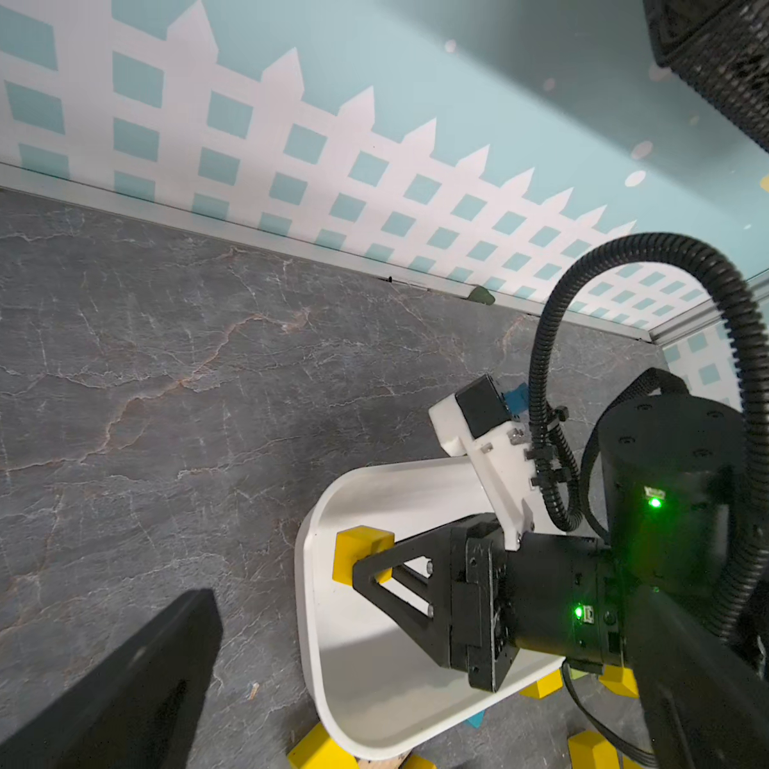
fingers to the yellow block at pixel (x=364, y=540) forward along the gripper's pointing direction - 14.8 cm
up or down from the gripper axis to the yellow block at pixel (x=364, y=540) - Down
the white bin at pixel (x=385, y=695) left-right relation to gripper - Left
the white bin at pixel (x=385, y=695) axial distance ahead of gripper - 12.1 cm
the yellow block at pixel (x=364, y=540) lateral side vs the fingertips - Left
